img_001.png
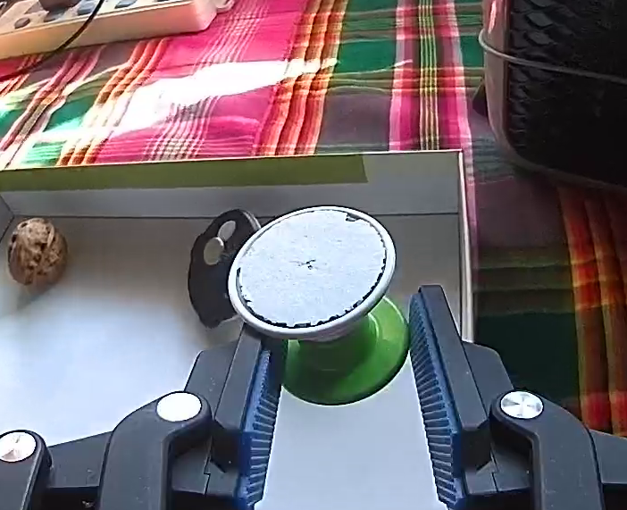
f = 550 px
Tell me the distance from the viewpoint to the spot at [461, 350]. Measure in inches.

3.8 inches

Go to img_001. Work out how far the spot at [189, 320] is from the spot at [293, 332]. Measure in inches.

4.9 inches

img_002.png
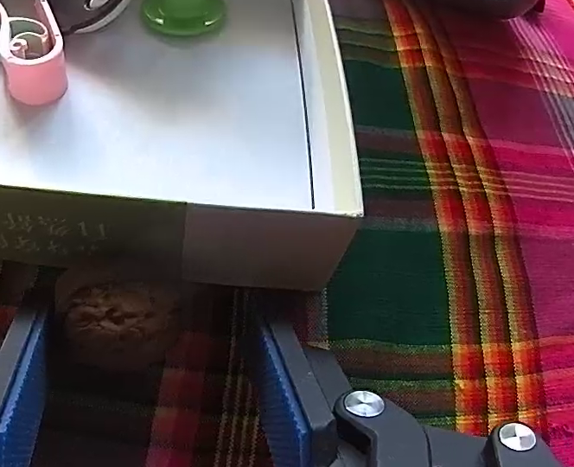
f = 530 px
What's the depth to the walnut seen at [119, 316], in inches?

4.2 inches

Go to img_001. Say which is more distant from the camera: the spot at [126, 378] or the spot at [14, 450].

the spot at [126, 378]

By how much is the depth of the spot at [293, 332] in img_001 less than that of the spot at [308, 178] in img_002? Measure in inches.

2.4 inches

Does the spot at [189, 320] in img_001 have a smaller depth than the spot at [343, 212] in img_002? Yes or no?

no

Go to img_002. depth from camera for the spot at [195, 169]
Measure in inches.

6.1 inches

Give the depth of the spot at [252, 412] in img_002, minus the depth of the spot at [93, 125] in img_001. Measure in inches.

-7.8 inches

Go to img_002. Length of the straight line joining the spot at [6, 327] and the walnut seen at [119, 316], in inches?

1.5 inches

